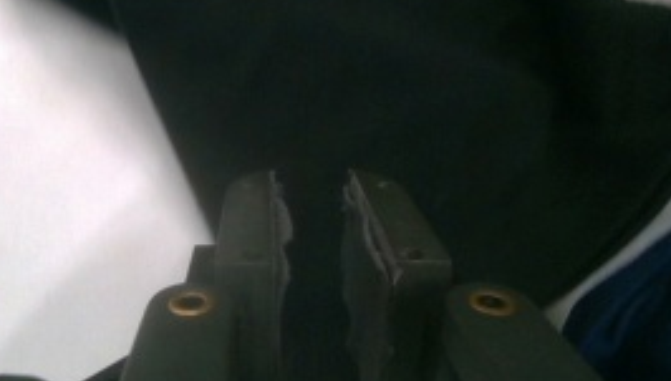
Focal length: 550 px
what is distance of pixel x=472, y=359 to the camera
Answer in centimeters. Digits only.
6.6
what is distance of pixel x=195, y=351 to the camera
Answer in centimeters. Digits only.
6.1
what is distance of pixel x=460, y=3 to the camera
Answer in centimeters. Digits only.
20.2
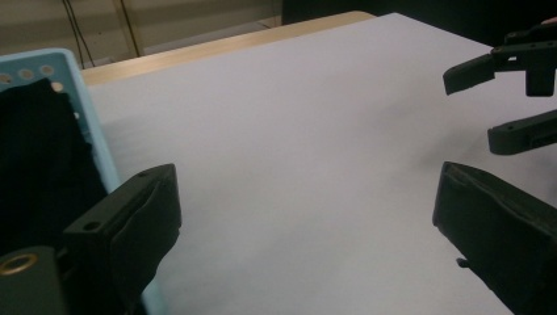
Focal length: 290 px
what is distance of pixel x=172, y=184 to the camera
Answer in centimeters. Digits only.
9.1
what is distance of pixel x=357, y=109 to the camera
Answer in centimeters. Digits only.
35.1
what is distance of pixel x=409, y=288 to the camera
Answer in centimeters. Digits only.
19.5
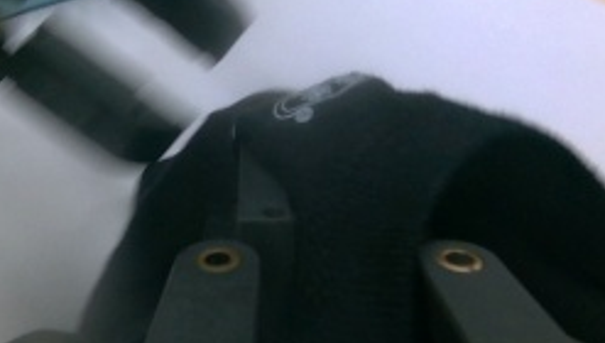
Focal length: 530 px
what is distance of pixel x=11, y=336 to the camera
Answer in centimeters. Digits only.
18.5
what is distance of pixel x=378, y=248 to the camera
Answer in centimeters. Digits only.
7.6
what is distance of pixel x=469, y=327 to the camera
Answer in centimeters. Digits only.
6.1
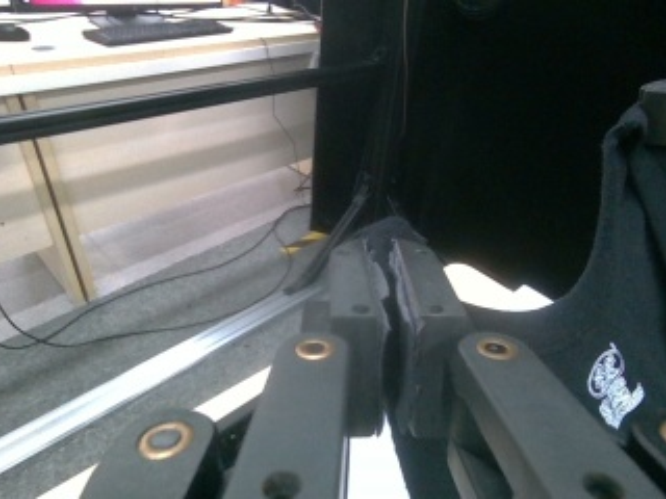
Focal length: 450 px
what is distance of pixel x=236, y=117 to the camera
Answer in centimeters. Digits only.
153.4
what is distance of pixel x=78, y=211 to the camera
Answer in centimeters. Digits only.
129.9
what is distance of pixel x=288, y=127 to the camera
Answer in centimeters. Digits only.
171.6
